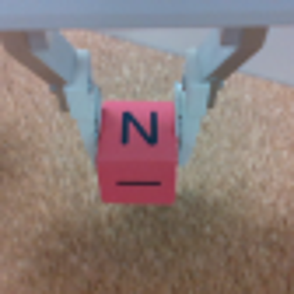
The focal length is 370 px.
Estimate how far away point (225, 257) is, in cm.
19.6
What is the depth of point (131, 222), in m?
0.209
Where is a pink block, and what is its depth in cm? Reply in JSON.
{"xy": [138, 159], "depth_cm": 17.0}
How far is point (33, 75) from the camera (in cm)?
28.7
